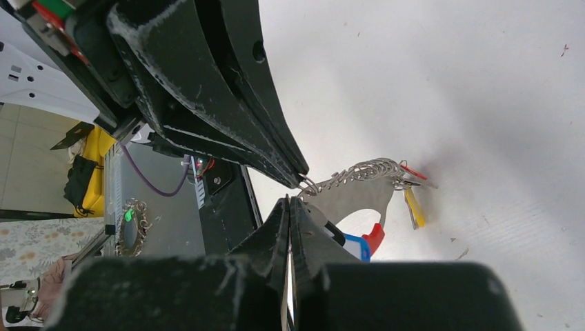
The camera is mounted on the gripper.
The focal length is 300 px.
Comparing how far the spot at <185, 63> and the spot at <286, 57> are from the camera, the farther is the spot at <286, 57>.
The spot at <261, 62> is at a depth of 0.127 m.
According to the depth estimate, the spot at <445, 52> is 0.347 m from the camera.
